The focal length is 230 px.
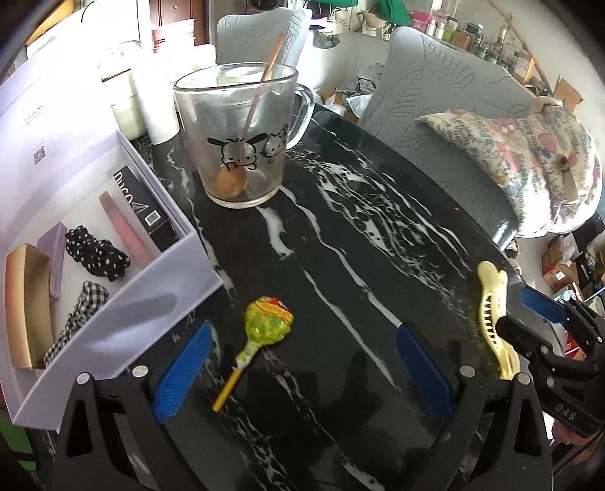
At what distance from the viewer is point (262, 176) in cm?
16.7

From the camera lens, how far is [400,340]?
10.4 centimetres

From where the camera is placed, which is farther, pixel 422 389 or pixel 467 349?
pixel 467 349

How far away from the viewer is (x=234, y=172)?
0.499 feet

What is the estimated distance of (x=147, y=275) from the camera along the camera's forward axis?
0.307 ft

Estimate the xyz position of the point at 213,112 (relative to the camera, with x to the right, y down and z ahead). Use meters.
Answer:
(-0.050, -0.082, 0.108)

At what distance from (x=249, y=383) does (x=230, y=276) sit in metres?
0.074

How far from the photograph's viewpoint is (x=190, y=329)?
0.315ft

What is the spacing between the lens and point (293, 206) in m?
0.199

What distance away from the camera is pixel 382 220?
19.9 cm

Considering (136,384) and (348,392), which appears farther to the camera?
(348,392)

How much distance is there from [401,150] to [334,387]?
43.7 cm

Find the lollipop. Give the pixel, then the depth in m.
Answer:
(265, 325), 0.121 m

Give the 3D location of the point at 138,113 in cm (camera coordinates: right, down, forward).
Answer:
(-23.1, -20.2, 22.1)

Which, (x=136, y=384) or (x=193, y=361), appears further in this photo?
(x=193, y=361)

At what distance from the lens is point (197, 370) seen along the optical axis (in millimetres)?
90

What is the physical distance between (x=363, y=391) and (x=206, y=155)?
0.186m

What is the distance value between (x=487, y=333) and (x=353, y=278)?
0.129 metres
